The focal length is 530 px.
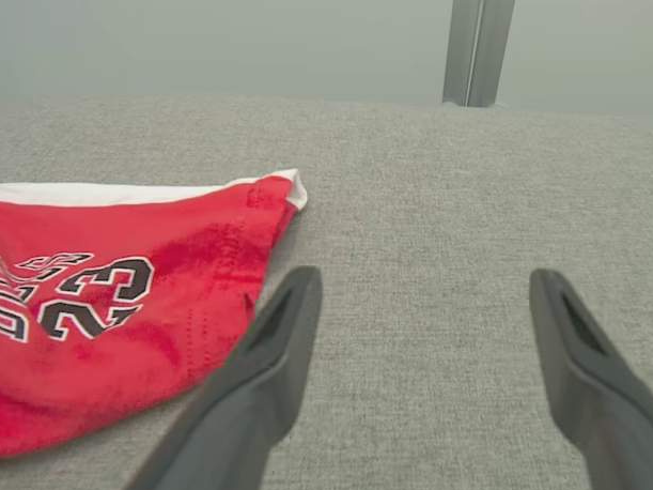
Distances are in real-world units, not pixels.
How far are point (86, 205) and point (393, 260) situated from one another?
0.469 ft

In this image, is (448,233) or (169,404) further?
(448,233)

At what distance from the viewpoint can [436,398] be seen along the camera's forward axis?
0.17 metres

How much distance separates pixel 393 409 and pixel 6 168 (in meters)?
0.25

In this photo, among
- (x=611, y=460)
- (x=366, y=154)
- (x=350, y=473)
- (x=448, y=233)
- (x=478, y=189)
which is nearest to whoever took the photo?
(x=611, y=460)

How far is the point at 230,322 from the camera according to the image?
0.18 m

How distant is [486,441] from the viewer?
160 mm

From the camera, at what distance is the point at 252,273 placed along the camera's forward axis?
0.709 feet

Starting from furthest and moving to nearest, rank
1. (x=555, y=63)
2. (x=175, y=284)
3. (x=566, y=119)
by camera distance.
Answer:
1. (x=555, y=63)
2. (x=566, y=119)
3. (x=175, y=284)

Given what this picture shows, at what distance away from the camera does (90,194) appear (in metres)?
0.27

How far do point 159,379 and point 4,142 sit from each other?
23.3 centimetres

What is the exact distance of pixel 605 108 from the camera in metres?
0.66

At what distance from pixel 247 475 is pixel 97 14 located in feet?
2.33

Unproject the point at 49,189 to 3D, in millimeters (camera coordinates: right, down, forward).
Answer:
(-131, -26, 272)

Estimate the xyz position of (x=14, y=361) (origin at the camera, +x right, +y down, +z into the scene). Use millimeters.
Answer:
(-91, 34, 166)

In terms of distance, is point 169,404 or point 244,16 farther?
point 244,16

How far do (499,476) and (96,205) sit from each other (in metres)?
0.21

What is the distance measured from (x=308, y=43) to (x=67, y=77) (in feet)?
1.02

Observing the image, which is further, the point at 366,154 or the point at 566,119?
the point at 566,119

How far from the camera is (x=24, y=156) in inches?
12.38

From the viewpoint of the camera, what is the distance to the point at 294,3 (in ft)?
2.07

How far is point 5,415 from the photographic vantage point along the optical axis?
0.16 metres

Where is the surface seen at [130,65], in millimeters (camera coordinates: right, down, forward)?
(-240, -224, 697)
